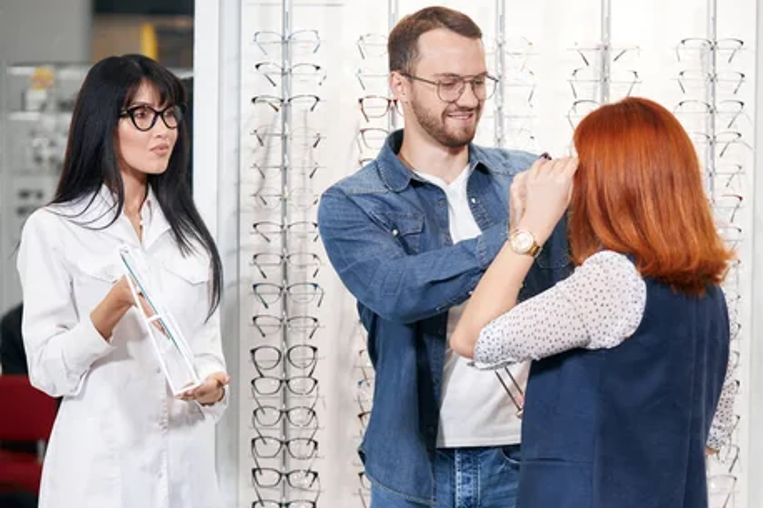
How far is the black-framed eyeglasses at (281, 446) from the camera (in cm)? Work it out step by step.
Edge pixels: (251, 446), (318, 449)
True size ≈ 23.7 cm
Size in the image = sqrt((318 - 251)^2 + (449 - 446)^2) = 67 px
Focal length ≈ 1300 px
Distance from the camera = focal length * true size / size in the image = 1300 * 23.7 / 67 = 459.9 cm
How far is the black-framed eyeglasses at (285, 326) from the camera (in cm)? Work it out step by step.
Edge pixels: (252, 323), (319, 326)
True size ≈ 23.4 cm
Size in the image = sqrt((319 - 252)^2 + (326 - 323)^2) = 67 px
Distance from the camera = focal length * true size / size in the image = 1300 * 23.4 / 67 = 454.0 cm
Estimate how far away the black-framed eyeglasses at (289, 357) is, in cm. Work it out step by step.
Edge pixels: (251, 361), (317, 356)
True size ≈ 23.2 cm
Size in the image = sqrt((317 - 251)^2 + (361 - 356)^2) = 66 px
Distance from the camera = focal length * true size / size in the image = 1300 * 23.2 / 66 = 457.0 cm
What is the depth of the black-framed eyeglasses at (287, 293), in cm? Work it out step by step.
Edge pixels: (253, 294), (323, 293)
True size ≈ 24.6 cm
Size in the image = sqrt((323 - 253)^2 + (294 - 293)^2) = 70 px
Distance from the camera = focal length * true size / size in the image = 1300 * 24.6 / 70 = 456.9 cm
